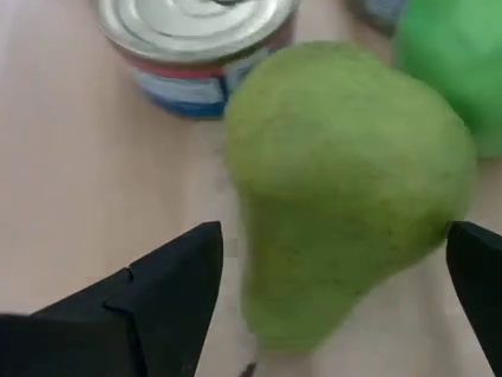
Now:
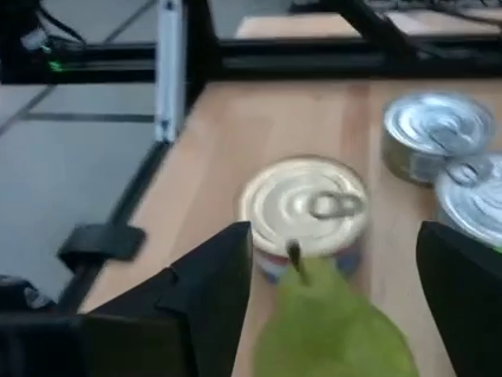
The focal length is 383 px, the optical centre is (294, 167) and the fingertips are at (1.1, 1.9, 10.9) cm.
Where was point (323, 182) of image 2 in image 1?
out of view
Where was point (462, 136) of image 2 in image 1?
out of view
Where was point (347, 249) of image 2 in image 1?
[279, 31]
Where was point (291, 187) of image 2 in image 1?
out of view
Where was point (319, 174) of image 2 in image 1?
out of view
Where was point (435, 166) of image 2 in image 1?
out of view
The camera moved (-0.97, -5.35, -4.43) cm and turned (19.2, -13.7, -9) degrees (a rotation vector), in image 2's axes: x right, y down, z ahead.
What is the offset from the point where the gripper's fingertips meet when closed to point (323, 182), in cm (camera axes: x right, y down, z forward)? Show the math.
Match in image 1: out of view, so can't triangulate
Depth by eye ≈ 24.9 cm
Right of the camera = (x - centre x) * depth / focal length = (323 - 294) * 24.9 / 383 = 1.9 cm
Down from the camera = (y - centre y) * depth / focal length = (182 - 167) * 24.9 / 383 = 1.0 cm
From the fingertips = (right, down, depth) - fingertips = (1.9, 1.0, 24.9) - (1.1, 1.9, 10.9) = (0.8, -0.9, 14.0) cm
Between the fingers? no
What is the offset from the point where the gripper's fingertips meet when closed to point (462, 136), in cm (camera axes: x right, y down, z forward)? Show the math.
Match in image 1: out of view, so can't triangulate
Depth by eye ≈ 28.4 cm
Right of the camera = (x - centre x) * depth / focal length = (462 - 294) * 28.4 / 383 = 12.5 cm
Down from the camera = (y - centre y) * depth / focal length = (136 - 167) * 28.4 / 383 = -2.3 cm
From the fingertips = (right, down, depth) - fingertips = (12.5, -2.3, 28.4) - (1.1, 1.9, 10.9) = (11.4, -4.2, 17.5) cm
Between the fingers? no
